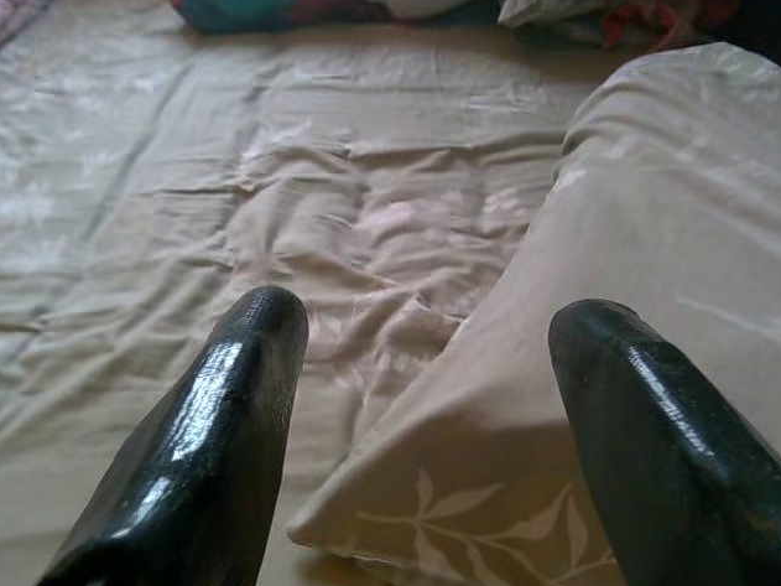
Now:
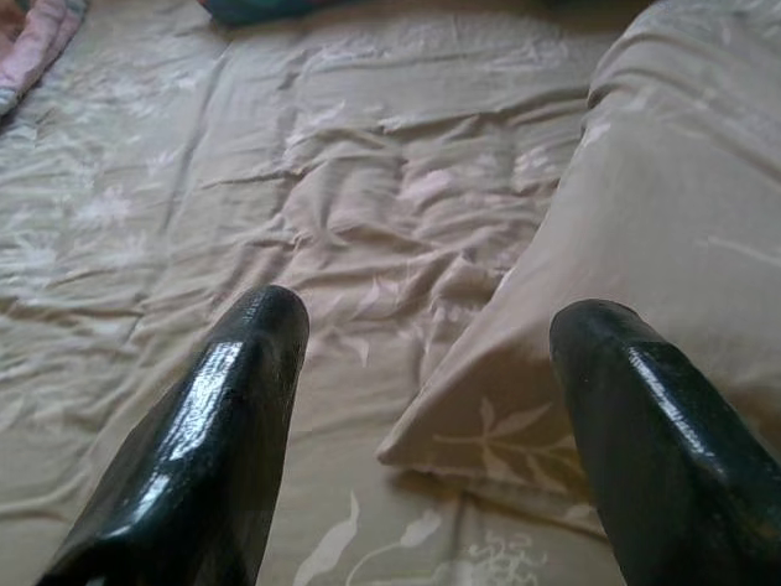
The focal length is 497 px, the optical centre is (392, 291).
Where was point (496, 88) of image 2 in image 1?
[471, 125]
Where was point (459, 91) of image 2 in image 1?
[432, 123]
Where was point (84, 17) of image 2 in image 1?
[48, 6]
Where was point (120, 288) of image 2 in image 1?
[20, 297]
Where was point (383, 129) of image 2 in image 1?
[347, 153]
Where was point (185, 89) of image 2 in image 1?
[141, 90]
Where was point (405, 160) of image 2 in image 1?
[367, 188]
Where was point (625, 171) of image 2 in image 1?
[601, 221]
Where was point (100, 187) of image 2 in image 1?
[24, 182]
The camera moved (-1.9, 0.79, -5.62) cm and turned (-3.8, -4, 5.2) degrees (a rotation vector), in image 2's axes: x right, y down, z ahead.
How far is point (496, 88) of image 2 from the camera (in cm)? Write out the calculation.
Match in image 1: (471, 125)
Lens distortion: small
Corrected for the turn = (471, 125) rotated by (3.8, 4, -5.2) degrees = (492, 77)
Disparity in y = 77 - 88 = -11 px
Pixels from centre = 77 - 291 = -214 px
Depth = (focal length * move down - pixels from centre * move ahead) / disparity = (497 * 0.79 - (-214) * (-5.62)) / (-11) = (392.63 - 1202.68) / (-11) = -810.05 / (-11) = 73.6 cm
